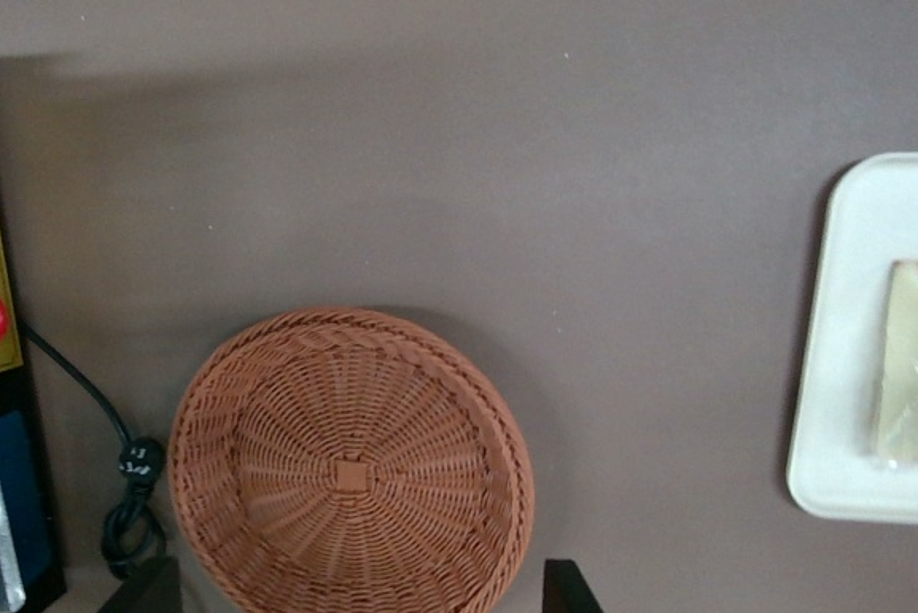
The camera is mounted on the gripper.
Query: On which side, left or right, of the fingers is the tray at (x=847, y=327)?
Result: right
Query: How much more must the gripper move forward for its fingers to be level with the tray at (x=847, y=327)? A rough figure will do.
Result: about 0.29 meters
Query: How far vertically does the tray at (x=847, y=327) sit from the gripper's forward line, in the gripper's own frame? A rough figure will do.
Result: up 0.03 meters
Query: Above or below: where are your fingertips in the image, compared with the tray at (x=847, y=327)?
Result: below
